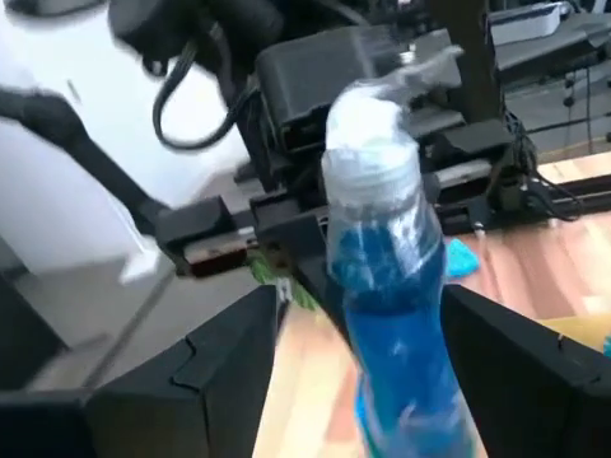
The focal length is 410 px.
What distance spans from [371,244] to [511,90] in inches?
152.99

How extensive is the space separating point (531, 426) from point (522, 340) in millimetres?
14

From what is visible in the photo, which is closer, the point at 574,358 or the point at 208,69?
the point at 574,358

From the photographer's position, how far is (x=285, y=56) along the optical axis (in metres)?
0.170

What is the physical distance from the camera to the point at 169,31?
200 millimetres

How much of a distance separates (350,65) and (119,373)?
7.532 ft

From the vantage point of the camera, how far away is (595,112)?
2.823 meters

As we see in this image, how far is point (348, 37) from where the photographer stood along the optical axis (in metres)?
0.171

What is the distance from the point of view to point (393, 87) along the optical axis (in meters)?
0.136

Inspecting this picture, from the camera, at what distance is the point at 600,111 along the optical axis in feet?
9.234

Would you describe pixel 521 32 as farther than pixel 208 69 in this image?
Yes

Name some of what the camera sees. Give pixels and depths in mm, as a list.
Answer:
- white cap (365,127): 126 mm

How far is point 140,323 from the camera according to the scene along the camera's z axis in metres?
2.429

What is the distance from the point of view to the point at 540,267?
1.815ft

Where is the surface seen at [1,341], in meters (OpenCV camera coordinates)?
(-1.503, 0.558, 2.113)

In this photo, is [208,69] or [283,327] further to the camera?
[283,327]

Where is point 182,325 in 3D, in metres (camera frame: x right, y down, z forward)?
(-0.662, 0.519, 2.274)

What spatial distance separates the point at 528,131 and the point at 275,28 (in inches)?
125.44
